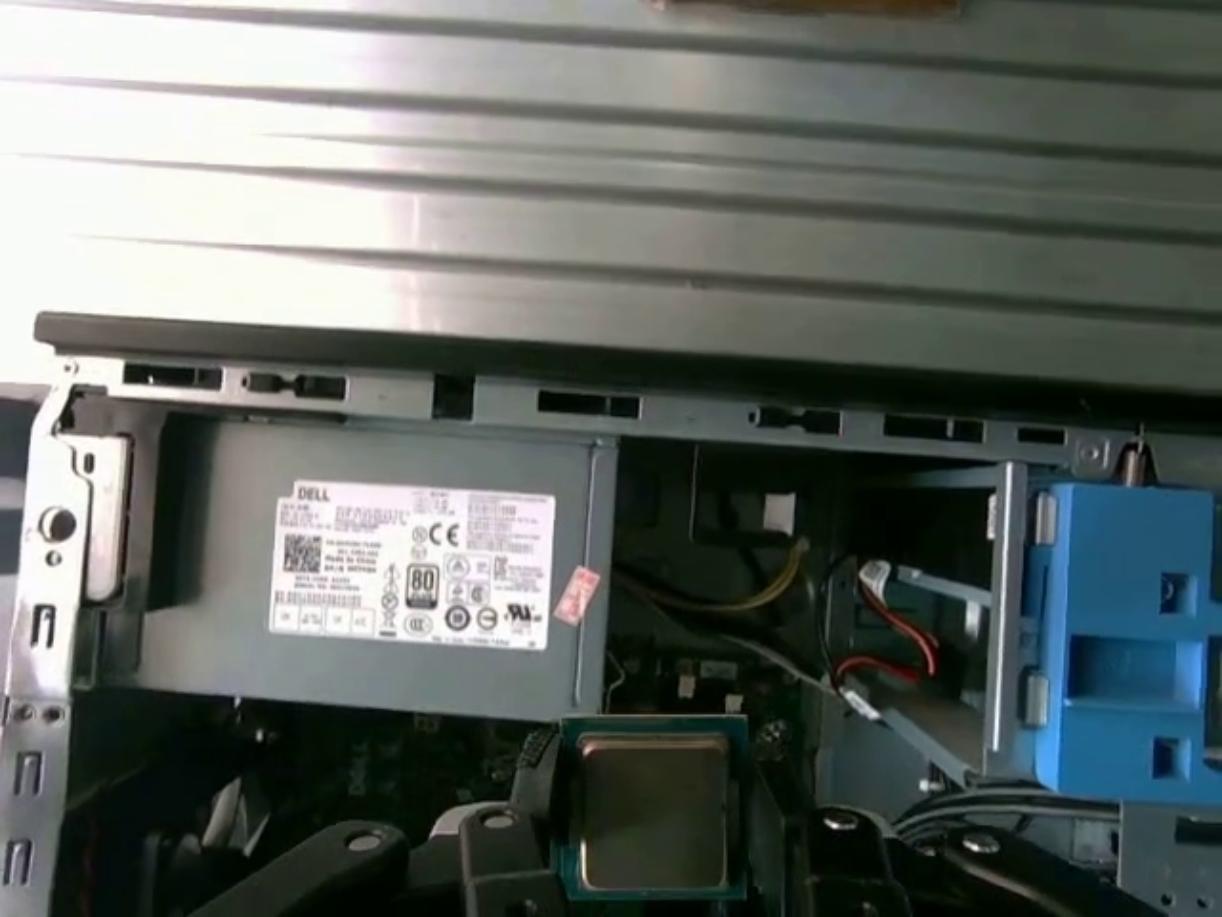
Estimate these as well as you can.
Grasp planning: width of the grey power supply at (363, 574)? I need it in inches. Around 3.0 in, I'd say.
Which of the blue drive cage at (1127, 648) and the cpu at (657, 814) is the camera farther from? Farther: the blue drive cage
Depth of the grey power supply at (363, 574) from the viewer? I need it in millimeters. That's 209 mm.
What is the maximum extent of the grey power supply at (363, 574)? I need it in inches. Looks like 4.8 in.
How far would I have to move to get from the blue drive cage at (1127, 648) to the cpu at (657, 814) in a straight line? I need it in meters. Just about 0.139 m.
